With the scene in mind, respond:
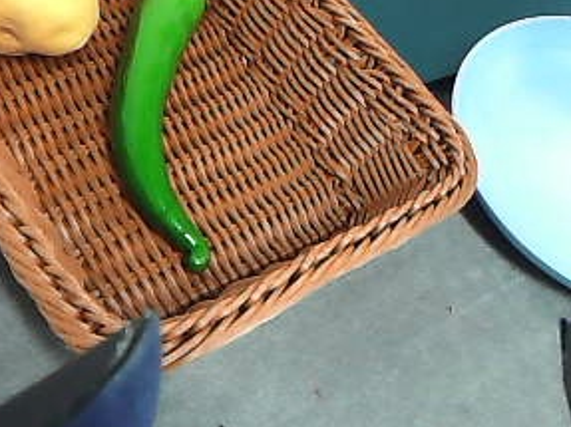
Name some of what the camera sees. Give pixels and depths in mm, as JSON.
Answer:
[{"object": "glossy dark-green pepper", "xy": [154, 110], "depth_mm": 406}, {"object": "brown woven wicker basket", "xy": [331, 142], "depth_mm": 435}]

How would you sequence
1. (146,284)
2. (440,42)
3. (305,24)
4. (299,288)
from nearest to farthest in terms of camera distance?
(299,288) → (146,284) → (305,24) → (440,42)

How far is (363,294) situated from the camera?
1.369ft

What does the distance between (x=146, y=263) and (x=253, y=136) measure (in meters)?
0.088

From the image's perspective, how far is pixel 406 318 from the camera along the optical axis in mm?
416

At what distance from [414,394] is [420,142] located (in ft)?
0.367

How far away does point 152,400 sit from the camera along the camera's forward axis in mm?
128

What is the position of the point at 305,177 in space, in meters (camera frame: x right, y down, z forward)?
(0.010, -0.017, 0.433)

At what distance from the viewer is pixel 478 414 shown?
0.398 m

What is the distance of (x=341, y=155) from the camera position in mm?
433

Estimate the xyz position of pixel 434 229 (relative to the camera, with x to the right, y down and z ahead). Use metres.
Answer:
(0.074, 0.008, 0.446)

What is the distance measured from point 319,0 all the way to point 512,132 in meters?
0.140

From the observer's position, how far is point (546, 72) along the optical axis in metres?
0.521

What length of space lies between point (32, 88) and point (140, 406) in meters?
0.326

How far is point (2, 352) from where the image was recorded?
368mm

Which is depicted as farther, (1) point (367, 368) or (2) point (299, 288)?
(1) point (367, 368)

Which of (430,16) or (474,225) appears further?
(430,16)

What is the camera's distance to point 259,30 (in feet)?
1.494
